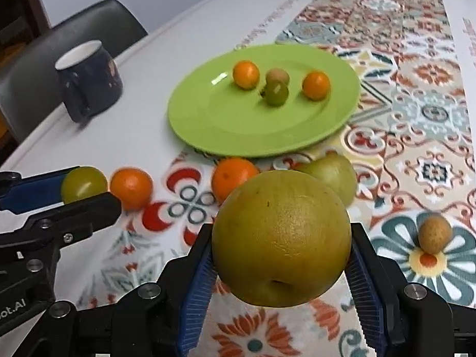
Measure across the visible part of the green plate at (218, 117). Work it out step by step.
Real span: about 21.6 cm
Edges: (167, 109), (359, 92)
Apparent span = sqrt((359 - 167)^2 + (109 - 92)^2) = 193 px
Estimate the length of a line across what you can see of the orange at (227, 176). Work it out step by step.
Real span: about 3.7 cm
Edges: (212, 190), (247, 160)
Apparent span = sqrt((247 - 212)^2 + (190 - 160)^2) = 46 px
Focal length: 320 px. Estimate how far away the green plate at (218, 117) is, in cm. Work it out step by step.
Distance from the camera = focal length * real span / apparent span = 320 * 21.6 / 193 = 35.8 cm
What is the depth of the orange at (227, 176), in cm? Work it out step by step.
Distance from the camera = focal length * real span / apparent span = 320 * 3.7 / 46 = 25.7 cm
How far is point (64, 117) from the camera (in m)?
0.41
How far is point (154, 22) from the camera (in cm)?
120.7
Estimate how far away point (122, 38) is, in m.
0.59
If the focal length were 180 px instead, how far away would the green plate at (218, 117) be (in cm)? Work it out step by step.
Distance from the camera = focal length * real span / apparent span = 180 * 21.6 / 193 = 20.1 cm
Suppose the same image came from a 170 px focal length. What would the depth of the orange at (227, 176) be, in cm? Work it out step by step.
Distance from the camera = focal length * real span / apparent span = 170 * 3.7 / 46 = 13.7 cm
